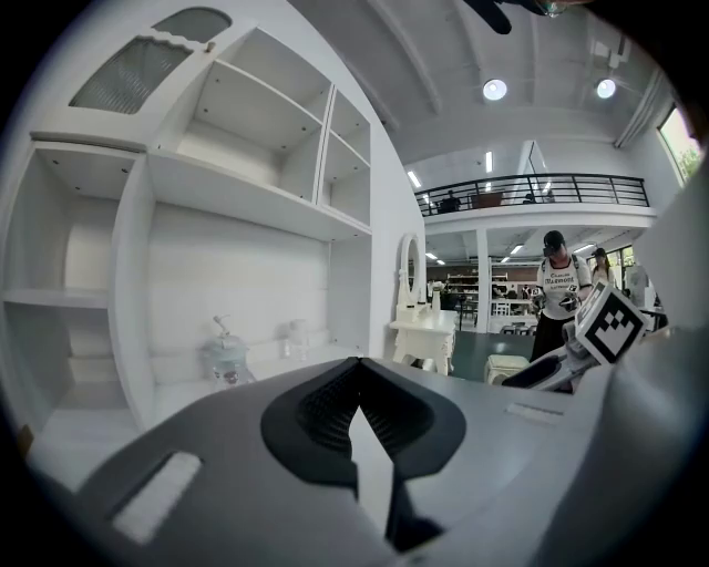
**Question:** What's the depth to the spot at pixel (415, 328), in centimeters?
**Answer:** 110.0 cm

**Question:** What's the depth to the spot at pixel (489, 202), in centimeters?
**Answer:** 300.6 cm

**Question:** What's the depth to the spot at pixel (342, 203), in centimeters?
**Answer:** 72.4 cm

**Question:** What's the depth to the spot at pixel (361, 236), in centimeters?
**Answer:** 66.5 cm

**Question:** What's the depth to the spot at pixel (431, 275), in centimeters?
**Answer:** 557.9 cm

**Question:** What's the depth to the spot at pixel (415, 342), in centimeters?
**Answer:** 111.6 cm

